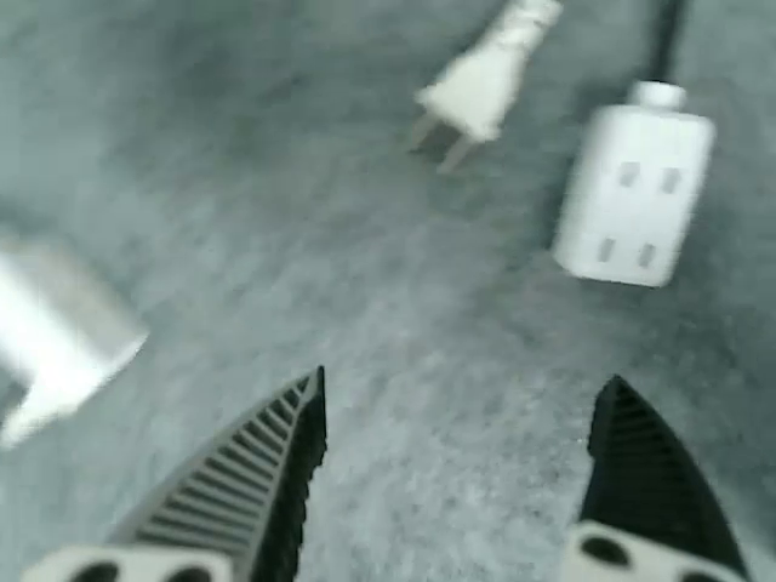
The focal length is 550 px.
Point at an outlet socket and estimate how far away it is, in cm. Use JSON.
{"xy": [637, 194], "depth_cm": 14.5}
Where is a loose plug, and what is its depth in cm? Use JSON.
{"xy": [483, 89], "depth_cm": 14.6}
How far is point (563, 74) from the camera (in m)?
0.15
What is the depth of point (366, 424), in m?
0.20
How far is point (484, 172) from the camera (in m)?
0.16
